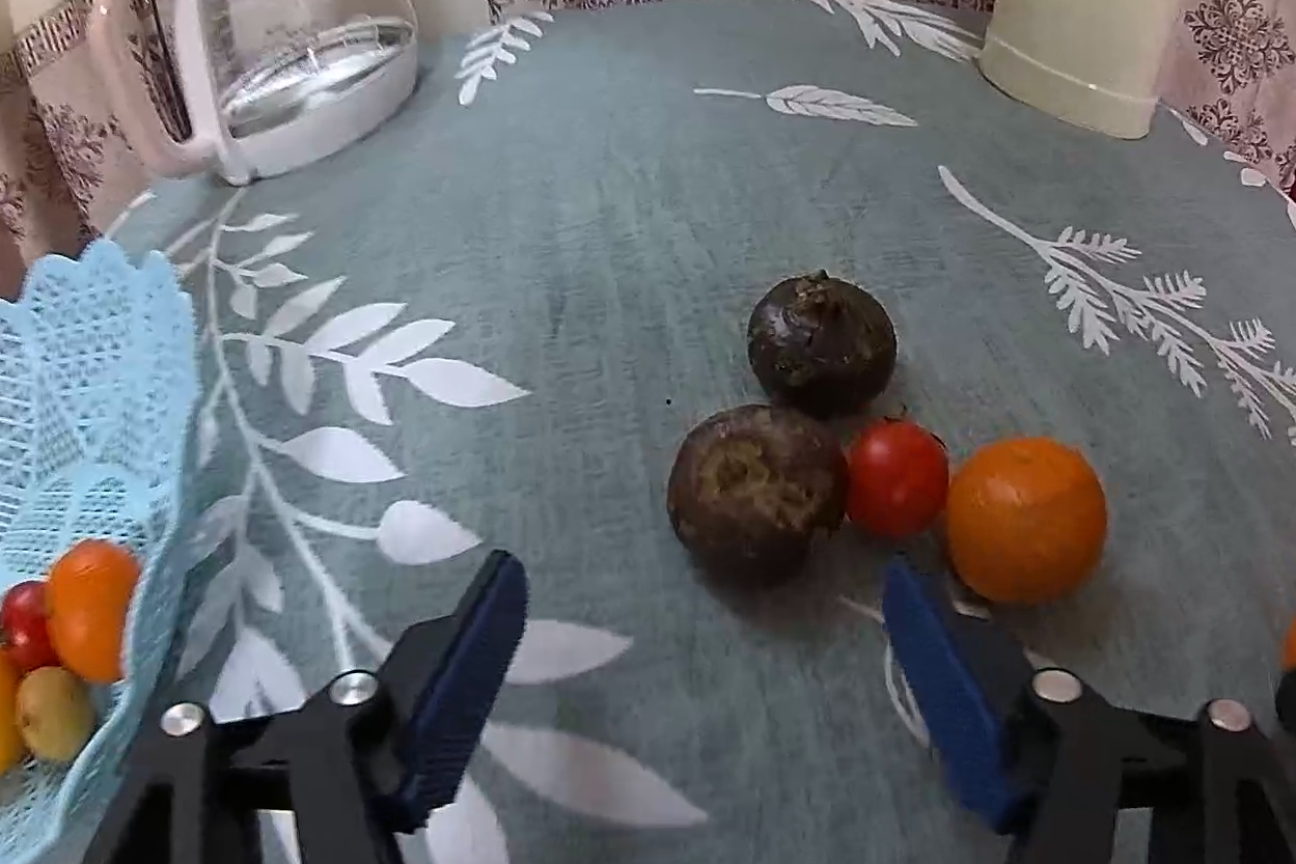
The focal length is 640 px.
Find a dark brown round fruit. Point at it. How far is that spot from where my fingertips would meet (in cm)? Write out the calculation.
Where the fingertips would meet: at (699, 565), depth ≈ 13.1 cm
Dark brown round fruit: at (761, 479), depth ≈ 13.5 cm
Ahead = object depth - fingertip depth = 13.5 - 13.1 = 0.4 cm
Right of the fingertips ≈ 1.3 cm
Down from the fingertips ≈ -1.8 cm
Straight-line distance = √(ahead² + right² + down²) = √(0.4² + 1.3² + (-1.8)²) = 2.3 cm
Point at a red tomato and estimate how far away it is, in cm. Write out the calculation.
Location: (900, 465)
Edge pixels: (896, 537), (899, 420)
Apparent size = √((899 - 896)² + (537 - 420)²) = 117 px
Real size ≈ 2.7 cm
Distance = focal length × real size / apparent size = 640 × 2.7 / 117 = 14.8 cm
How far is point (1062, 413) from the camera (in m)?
0.171
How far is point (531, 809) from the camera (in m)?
0.109
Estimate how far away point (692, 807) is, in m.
0.110
